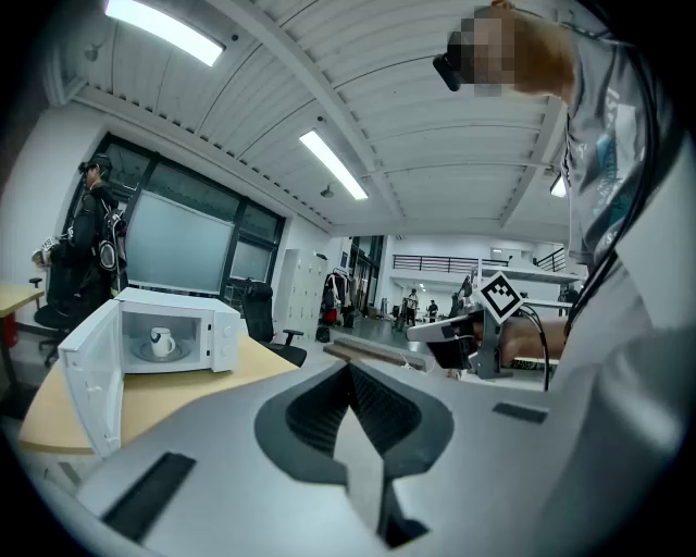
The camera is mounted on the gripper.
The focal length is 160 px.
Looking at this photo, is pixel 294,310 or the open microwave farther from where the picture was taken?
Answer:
pixel 294,310
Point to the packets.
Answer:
not found
